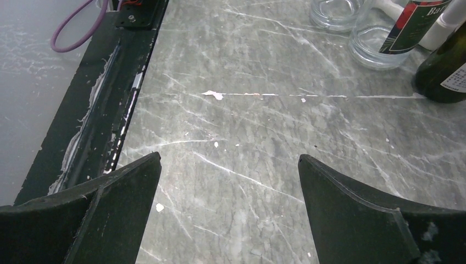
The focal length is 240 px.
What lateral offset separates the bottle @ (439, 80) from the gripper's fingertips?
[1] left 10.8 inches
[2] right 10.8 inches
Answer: [2]
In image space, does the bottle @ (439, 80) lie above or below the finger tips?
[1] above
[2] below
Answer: [1]
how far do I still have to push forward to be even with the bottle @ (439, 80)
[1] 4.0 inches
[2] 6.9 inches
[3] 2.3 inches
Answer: [2]
